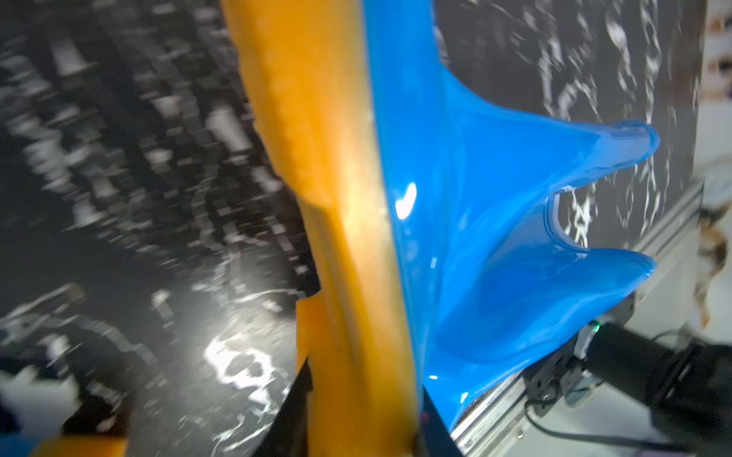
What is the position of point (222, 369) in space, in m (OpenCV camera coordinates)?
(-0.075, 0.076, 0.142)

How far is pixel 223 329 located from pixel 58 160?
0.10 metres

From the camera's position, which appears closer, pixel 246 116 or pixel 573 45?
pixel 246 116

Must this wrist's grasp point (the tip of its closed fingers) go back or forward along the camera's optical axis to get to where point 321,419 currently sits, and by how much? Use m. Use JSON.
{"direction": "back", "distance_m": 0.026}

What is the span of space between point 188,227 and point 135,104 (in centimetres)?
5.2

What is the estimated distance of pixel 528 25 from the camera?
0.18m

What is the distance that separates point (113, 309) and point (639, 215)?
0.49m

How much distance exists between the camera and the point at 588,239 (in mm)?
274

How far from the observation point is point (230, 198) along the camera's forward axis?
0.419ft

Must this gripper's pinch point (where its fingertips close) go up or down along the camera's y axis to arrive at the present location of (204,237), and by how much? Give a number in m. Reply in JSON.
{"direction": "up", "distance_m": 0.044}

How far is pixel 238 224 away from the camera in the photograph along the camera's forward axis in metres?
0.13

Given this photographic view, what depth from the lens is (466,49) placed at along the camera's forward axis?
166 mm

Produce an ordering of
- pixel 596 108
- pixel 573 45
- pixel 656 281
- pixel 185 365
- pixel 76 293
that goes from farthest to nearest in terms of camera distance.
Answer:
pixel 656 281
pixel 596 108
pixel 573 45
pixel 185 365
pixel 76 293

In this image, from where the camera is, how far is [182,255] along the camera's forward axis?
124 millimetres

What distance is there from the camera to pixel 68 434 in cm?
11.9

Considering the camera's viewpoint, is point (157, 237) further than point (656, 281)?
No

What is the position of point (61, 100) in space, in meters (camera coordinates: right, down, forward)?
(-0.114, -0.044, 0.098)

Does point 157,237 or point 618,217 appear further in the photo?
point 618,217

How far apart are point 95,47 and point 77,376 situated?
0.13 meters

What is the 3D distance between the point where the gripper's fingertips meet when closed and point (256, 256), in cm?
7.7

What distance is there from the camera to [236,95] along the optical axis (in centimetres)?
12.0

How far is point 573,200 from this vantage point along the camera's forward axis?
0.813ft

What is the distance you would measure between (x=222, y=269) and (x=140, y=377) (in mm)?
63

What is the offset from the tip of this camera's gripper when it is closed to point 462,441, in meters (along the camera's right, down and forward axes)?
(0.103, 0.151, 0.156)

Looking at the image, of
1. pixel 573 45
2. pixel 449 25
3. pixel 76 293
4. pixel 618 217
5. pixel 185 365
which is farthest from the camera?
pixel 618 217

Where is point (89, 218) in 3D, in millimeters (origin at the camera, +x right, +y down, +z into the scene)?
(-113, -2, 108)

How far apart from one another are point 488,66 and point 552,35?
0.07 meters
